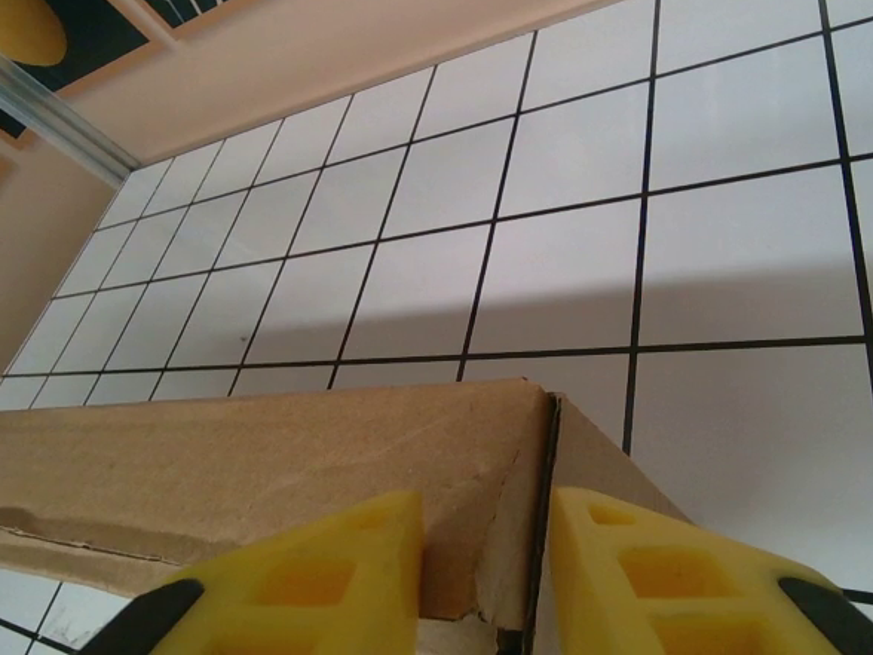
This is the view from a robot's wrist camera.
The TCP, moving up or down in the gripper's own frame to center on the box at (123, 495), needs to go 3 cm down.
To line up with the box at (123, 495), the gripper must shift left.
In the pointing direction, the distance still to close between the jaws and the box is 4 cm.
